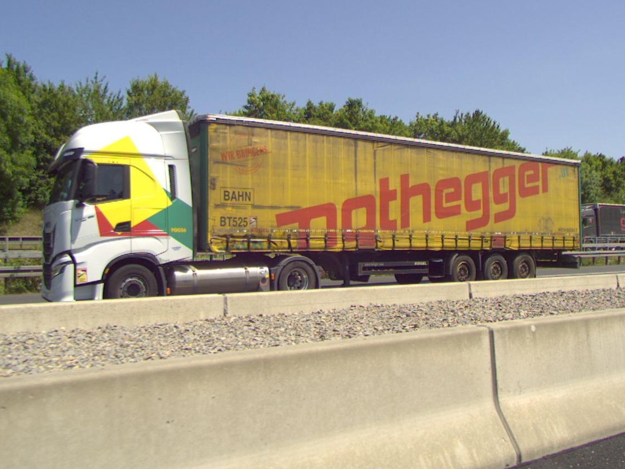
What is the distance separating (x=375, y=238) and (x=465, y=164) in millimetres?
3980

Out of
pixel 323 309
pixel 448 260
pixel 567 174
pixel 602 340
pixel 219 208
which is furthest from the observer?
pixel 567 174

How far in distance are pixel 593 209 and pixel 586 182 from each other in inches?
38.7

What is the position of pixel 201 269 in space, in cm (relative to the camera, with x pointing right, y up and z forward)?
(-232, -70, 1122)

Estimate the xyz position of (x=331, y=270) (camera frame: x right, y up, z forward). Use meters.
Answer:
(0.45, -0.82, 13.14)

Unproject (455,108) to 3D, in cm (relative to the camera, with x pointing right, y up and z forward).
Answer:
(1595, 1359, 6143)

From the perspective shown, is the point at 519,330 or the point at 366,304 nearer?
the point at 519,330

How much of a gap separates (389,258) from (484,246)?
147 inches

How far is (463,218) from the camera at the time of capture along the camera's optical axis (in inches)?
617

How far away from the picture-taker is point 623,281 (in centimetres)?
943

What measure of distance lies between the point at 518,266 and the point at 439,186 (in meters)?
4.20

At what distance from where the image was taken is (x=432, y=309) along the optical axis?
19.1ft

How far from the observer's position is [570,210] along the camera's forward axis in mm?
18571

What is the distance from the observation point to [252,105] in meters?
49.4

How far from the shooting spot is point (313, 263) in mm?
12991

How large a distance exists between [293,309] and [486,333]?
2450 millimetres

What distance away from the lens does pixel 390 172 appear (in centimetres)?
1418

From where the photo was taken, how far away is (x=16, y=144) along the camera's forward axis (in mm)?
32984

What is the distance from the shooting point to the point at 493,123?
201 ft

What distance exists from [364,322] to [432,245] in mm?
10493

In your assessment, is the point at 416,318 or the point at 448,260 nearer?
the point at 416,318

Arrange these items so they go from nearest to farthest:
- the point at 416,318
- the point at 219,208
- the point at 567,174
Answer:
the point at 416,318
the point at 219,208
the point at 567,174

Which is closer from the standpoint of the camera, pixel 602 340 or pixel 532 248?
pixel 602 340
